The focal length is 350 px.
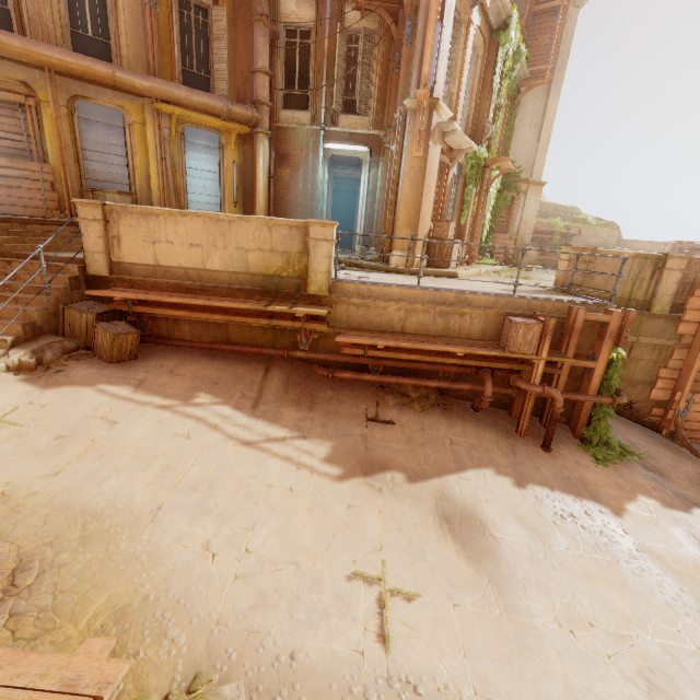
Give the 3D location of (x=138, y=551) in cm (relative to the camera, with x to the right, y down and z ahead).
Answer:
(-226, 216, 374)

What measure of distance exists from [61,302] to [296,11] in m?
12.6

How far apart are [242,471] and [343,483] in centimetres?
156

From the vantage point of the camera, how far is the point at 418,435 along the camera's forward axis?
6863 mm

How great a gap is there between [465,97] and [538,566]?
611 inches

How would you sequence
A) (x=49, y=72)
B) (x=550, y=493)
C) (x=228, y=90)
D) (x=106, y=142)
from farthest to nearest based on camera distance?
1. (x=228, y=90)
2. (x=106, y=142)
3. (x=49, y=72)
4. (x=550, y=493)

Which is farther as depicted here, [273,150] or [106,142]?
[273,150]

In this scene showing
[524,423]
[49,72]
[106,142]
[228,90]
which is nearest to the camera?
[524,423]

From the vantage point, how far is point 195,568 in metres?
3.75

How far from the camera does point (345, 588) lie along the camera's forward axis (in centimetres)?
393

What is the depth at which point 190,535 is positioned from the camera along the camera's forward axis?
13.4 feet

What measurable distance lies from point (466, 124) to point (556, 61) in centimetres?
900

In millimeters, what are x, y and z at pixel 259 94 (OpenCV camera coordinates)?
(-3132, -8865, 12148)

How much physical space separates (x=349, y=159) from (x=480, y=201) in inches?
231

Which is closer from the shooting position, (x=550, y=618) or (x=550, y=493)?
(x=550, y=618)

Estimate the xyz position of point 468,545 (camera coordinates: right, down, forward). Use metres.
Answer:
(1.66, 2.73, 4.89)

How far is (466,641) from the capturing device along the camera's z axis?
12.1ft

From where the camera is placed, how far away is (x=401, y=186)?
34.5 ft

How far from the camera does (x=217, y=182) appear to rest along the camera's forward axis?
43.7ft

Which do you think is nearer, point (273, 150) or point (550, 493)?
point (550, 493)

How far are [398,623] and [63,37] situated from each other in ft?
51.6

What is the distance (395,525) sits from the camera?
494 centimetres

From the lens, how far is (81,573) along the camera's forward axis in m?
3.37
